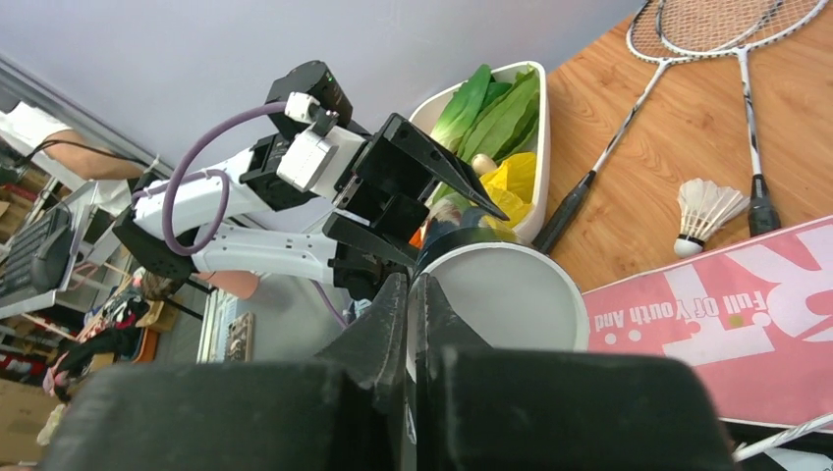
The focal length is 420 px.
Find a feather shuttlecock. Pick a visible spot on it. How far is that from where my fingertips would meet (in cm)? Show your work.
Where the fingertips would meet: pixel (395, 284), depth ≈ 14.9 cm
Feather shuttlecock: pixel (712, 203), depth ≈ 44.3 cm
Forward = object depth - fingertip depth = 44.3 - 14.9 = 29.4 cm
Right of the fingertips ≈ 32.5 cm
Down from the fingertips ≈ -4.9 cm
Straight-line distance = √(forward² + right² + down²) = √(29.4² + 32.5² + (-4.9)²) = 44.1 cm
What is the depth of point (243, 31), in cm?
66.8
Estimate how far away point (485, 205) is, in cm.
34.8
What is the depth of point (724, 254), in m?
0.420
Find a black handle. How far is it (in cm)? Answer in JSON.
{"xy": [764, 221], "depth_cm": 42.5}
